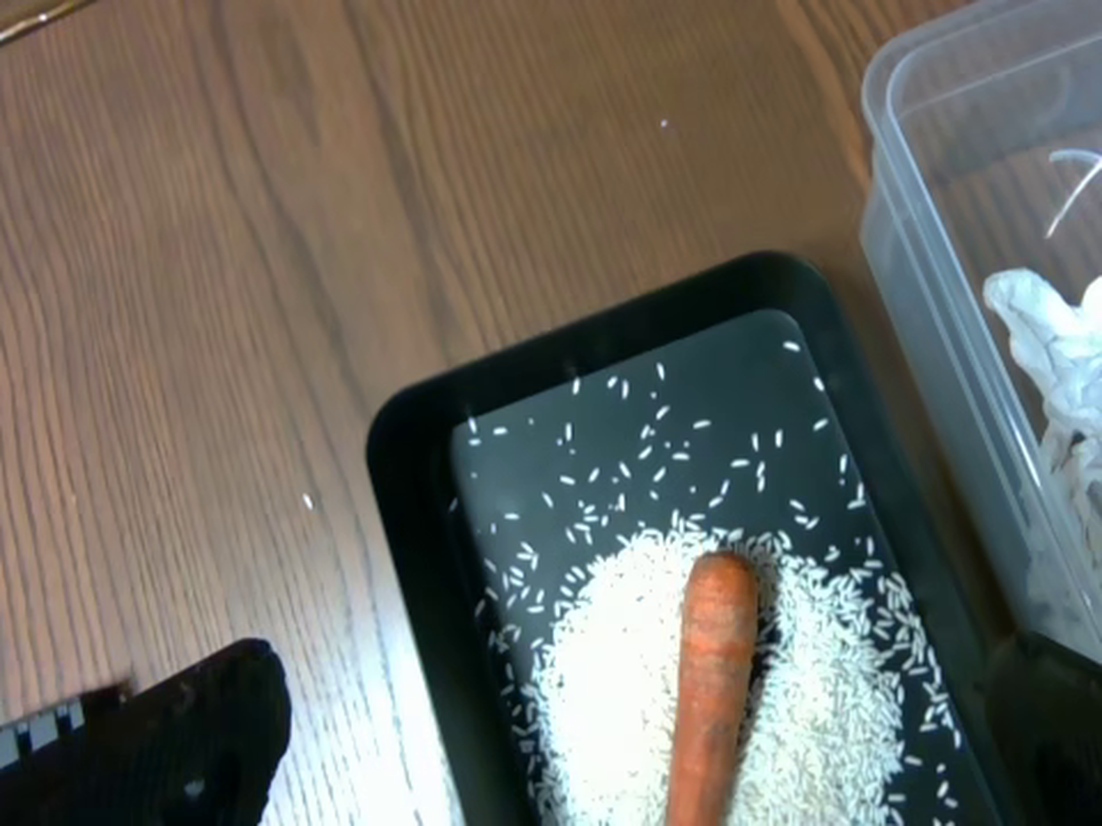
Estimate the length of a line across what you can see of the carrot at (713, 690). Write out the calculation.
Real size ≈ 2.4 cm
Endpoints: (679, 687), (745, 693)
Size in the image = √((745 − 679)² + (693 − 687)²) = 66 px
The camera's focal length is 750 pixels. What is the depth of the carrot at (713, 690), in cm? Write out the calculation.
Distance = focal length × real size / size in the image = 750 × 2.4 / 66 = 27.3 cm
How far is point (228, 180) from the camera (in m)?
0.366
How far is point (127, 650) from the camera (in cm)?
33.6
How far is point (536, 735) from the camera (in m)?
0.298
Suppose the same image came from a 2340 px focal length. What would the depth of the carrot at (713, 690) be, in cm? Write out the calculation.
Distance = focal length × real size / size in the image = 2340 × 2.4 / 66 = 85.1 cm
